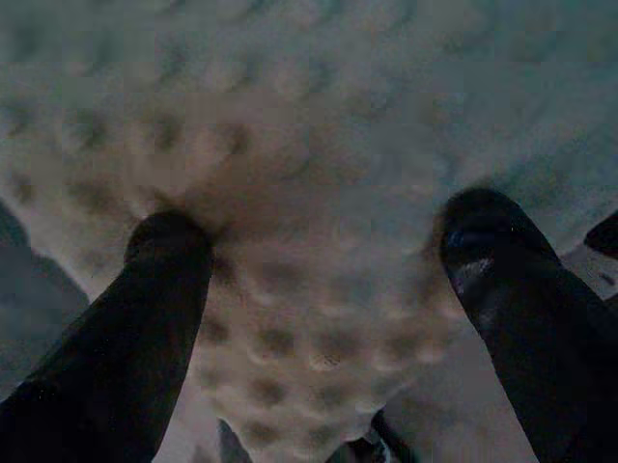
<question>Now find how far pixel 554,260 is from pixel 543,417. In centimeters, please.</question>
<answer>3.1 centimeters.</answer>
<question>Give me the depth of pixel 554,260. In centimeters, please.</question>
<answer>7.9 centimeters.</answer>
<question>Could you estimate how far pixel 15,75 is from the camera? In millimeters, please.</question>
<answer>83 millimeters.</answer>
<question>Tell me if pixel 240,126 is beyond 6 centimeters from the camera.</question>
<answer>Yes.</answer>
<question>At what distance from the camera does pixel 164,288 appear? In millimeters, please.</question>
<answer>71 millimeters.</answer>
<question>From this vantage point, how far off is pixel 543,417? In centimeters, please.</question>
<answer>6.4 centimeters.</answer>
